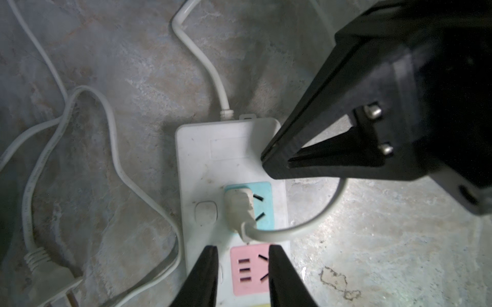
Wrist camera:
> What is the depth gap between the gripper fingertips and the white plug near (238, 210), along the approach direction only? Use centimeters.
2.0 centimeters.
